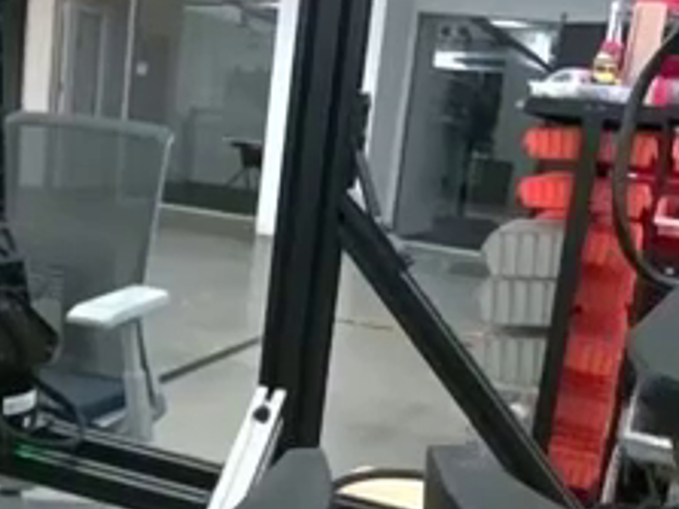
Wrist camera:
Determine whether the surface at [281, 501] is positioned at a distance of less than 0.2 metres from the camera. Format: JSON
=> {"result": true}
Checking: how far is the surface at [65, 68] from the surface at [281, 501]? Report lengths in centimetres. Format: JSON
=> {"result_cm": 552.9}
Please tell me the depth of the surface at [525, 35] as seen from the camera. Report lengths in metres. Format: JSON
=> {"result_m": 5.183}
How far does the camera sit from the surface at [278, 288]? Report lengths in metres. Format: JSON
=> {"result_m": 0.608}
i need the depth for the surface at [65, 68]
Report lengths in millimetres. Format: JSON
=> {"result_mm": 5312}
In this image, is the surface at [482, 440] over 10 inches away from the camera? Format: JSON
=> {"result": true}
